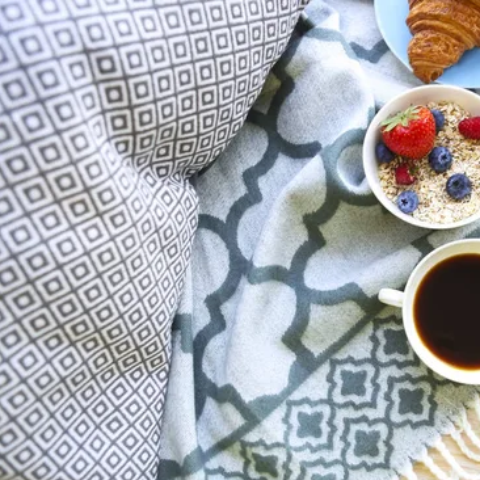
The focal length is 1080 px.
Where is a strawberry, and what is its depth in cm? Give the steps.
Location: (409, 133)
Edges: (383, 139), (434, 126)
Size in pixels = sqrt((434 - 383)^2 + (139 - 126)^2) = 53 px
Actual size: about 3.8 cm
Depth = focal length * actual size / size in pixels = 1080 * 3.8 / 53 = 77.4 cm
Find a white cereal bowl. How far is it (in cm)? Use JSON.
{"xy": [472, 109], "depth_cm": 79.4}
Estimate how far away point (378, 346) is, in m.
0.79
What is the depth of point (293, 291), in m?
0.79
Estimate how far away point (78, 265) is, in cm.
68.2
